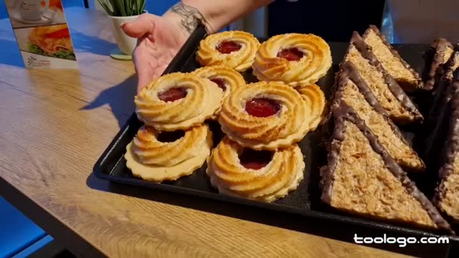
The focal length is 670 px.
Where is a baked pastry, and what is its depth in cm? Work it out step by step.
Location: (374, 181)
Endpoints: (332, 137), (451, 230)
Size in pixels = sqrt((451 - 332)^2 + (230 - 137)^2) = 151 px
Physical size ≈ 12.1 cm
Depth = focal length * physical size / size in pixels = 670 * 12.1 / 151 = 53.7 cm
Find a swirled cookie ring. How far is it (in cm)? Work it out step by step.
Location: (266, 116)
Endpoints: (220, 114), (315, 117)
Size in pixels = sqrt((315 - 220)^2 + (117 - 114)^2) = 95 px
Physical size ≈ 8.6 cm
Depth = focal length * physical size / size in pixels = 670 * 8.6 / 95 = 60.7 cm
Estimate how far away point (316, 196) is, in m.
0.558
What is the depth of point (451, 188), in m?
0.529
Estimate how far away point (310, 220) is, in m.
0.536
